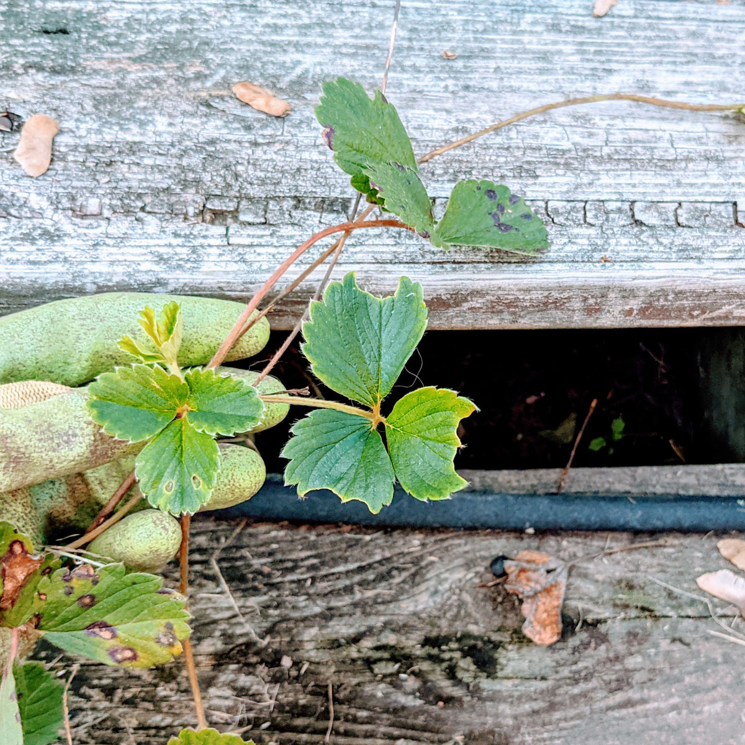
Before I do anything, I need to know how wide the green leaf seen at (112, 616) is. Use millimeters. 28 millimeters
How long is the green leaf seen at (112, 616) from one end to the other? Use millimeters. 45 millimeters
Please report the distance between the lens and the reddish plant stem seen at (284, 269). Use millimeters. 282 millimeters
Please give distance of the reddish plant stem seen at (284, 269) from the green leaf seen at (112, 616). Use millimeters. 112 millimeters
